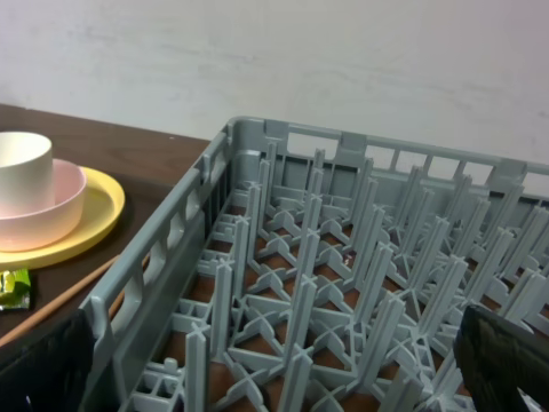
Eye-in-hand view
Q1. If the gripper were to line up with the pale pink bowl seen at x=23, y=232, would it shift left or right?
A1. Left

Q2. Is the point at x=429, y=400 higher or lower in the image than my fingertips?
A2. Lower

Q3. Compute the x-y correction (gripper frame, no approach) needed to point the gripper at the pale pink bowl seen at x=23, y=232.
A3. 8.5 inches left, then 3.4 inches down

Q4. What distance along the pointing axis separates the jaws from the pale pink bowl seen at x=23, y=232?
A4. Approximately 8.3 inches

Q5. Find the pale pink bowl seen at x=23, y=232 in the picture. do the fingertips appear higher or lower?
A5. Lower

